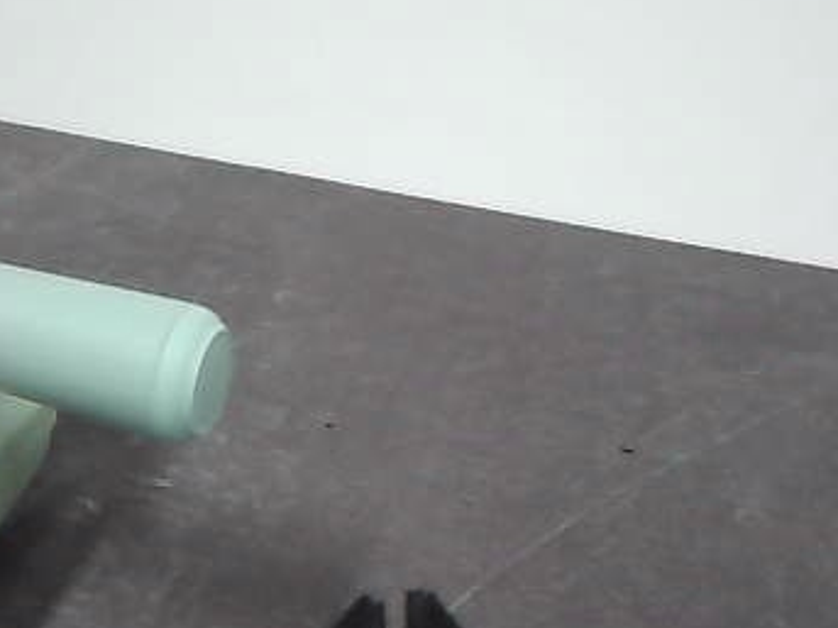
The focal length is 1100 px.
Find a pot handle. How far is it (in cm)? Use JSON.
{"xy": [40, 338], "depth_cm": 23.7}
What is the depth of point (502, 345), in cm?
54.1
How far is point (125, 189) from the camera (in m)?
0.658
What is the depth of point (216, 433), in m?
0.430
